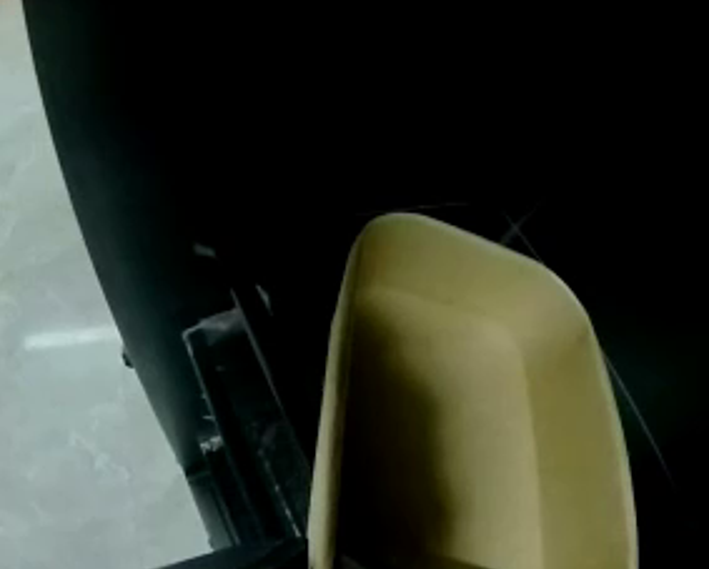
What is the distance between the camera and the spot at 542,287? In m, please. Close to 0.166 m.
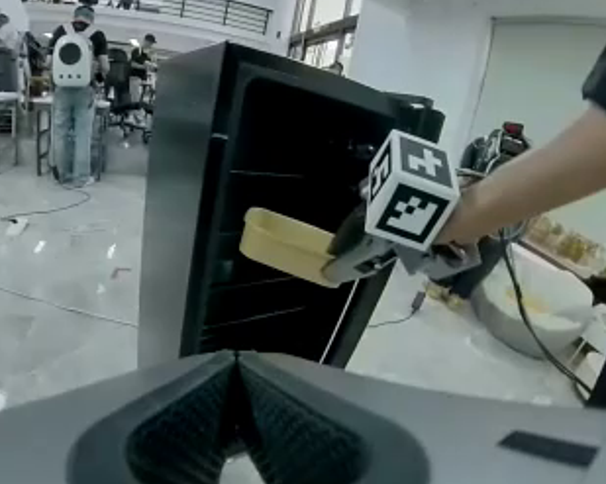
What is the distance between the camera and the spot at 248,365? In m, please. Close to 0.102 m.
